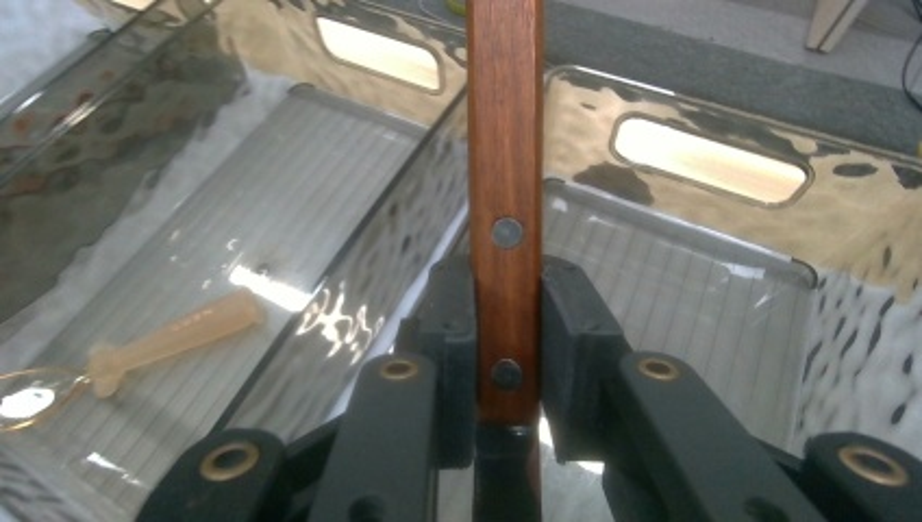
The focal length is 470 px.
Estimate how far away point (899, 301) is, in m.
0.166
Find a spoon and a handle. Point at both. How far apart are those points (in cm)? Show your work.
Spoon: at (35, 390), depth ~ 22.2 cm
Handle: at (229, 314), depth ~ 22.5 cm
Difference in the image plane ~ 9.7 cm
Depth difference = 22.5 - 22.2 = 0.3 cm
Straight-line distance = sqrt(difference in the image plane**2 + depth difference**2) = sqrt(9.7**2 + 0.3**2) = 9.7 cm
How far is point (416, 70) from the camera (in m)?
0.262
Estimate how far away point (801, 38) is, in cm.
135.1
